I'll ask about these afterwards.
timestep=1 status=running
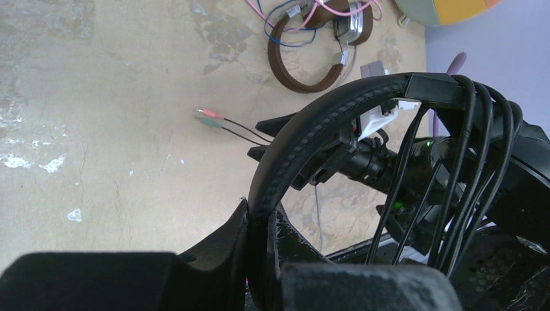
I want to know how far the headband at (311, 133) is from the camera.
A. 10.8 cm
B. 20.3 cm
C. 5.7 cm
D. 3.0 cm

A

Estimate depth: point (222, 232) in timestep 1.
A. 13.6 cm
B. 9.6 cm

B

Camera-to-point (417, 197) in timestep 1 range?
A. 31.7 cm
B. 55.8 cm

A

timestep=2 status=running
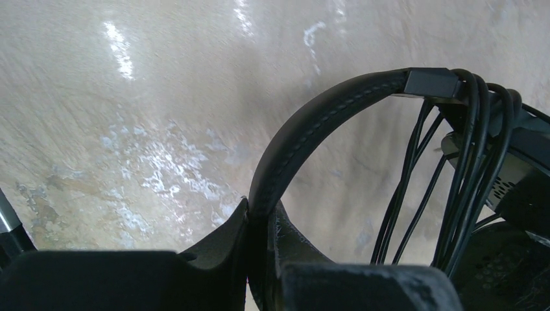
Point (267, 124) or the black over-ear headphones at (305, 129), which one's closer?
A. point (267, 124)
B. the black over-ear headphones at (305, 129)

B

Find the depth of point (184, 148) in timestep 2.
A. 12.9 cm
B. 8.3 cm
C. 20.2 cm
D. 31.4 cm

C

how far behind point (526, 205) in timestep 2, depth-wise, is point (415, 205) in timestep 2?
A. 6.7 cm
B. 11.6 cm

B

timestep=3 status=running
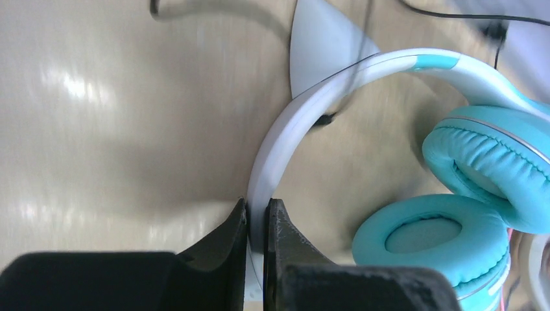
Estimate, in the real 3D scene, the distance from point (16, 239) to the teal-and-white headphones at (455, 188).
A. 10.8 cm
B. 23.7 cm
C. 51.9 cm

B

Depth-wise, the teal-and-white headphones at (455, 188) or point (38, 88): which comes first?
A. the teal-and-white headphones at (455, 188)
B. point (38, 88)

B

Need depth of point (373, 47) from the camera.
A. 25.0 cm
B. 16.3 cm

B

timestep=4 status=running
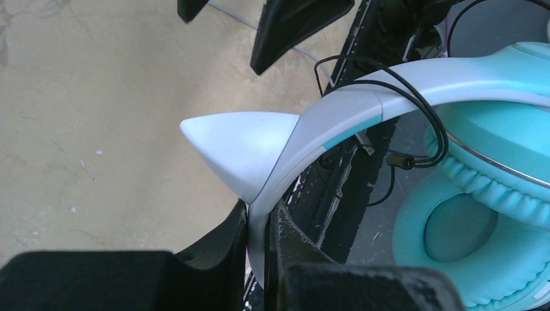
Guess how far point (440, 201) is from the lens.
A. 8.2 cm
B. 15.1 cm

B

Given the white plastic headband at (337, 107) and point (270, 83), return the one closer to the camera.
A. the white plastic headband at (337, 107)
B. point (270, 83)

A

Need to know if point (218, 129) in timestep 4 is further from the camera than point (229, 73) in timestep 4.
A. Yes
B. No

B

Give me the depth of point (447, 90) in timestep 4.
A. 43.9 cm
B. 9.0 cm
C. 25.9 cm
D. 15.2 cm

B

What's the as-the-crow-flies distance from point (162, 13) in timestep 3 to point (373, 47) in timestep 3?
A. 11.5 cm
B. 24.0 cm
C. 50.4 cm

A

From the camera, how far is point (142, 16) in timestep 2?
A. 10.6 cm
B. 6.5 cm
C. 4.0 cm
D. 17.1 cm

D

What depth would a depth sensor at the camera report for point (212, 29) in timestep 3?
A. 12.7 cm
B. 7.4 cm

A

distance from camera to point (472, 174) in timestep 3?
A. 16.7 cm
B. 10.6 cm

A

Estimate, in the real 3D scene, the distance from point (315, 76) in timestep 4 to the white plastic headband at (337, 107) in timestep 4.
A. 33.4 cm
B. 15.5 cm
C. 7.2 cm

A

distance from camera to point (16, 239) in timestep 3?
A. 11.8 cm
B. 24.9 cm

A

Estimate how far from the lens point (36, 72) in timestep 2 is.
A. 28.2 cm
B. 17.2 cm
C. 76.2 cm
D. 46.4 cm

B

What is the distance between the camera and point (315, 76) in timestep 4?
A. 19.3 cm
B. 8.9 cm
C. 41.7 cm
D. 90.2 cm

C

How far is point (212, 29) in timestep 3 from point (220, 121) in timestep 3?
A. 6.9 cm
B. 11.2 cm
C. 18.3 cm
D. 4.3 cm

D

